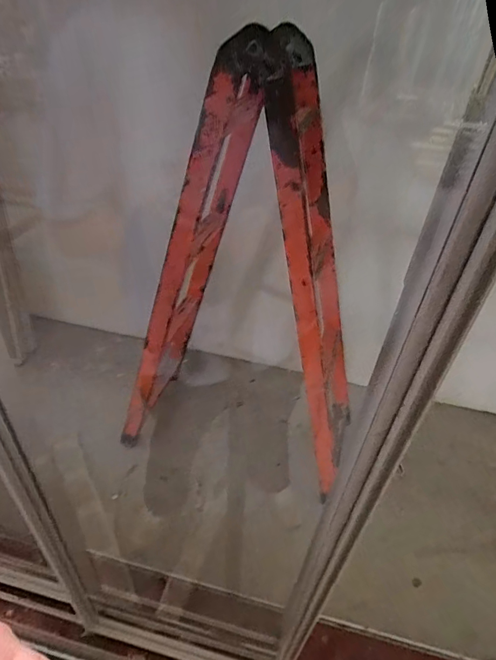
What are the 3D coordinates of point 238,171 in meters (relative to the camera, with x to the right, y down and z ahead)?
(-0.030, -0.481, 1.266)

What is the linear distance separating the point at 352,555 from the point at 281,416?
0.570 m

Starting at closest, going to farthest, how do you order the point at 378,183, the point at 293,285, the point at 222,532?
the point at 293,285 < the point at 222,532 < the point at 378,183

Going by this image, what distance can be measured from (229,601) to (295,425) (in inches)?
28.96

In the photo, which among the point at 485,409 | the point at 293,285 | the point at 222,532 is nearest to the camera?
the point at 293,285

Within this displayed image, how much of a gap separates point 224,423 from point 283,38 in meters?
1.348

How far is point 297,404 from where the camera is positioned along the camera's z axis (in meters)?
1.827

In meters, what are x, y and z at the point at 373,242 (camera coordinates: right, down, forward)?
(0.543, -0.379, 1.810)

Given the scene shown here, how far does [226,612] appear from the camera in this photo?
1136mm

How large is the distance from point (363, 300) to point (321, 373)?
30.36 inches

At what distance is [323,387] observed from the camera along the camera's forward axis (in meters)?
1.317

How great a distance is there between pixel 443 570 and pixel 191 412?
3.627 ft

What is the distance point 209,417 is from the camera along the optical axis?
1821 millimetres

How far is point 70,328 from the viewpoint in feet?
7.572

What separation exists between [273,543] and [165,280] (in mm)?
936

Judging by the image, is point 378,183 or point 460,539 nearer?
point 460,539

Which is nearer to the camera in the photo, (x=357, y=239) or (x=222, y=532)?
(x=222, y=532)

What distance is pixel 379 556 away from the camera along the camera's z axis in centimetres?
140.7

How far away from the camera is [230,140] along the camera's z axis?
1.124m

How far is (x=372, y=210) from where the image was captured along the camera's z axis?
1.727 metres

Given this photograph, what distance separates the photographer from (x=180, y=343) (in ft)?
5.714

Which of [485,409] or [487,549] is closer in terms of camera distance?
[487,549]

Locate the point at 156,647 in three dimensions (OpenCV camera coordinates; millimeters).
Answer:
(-231, 799, 1049)
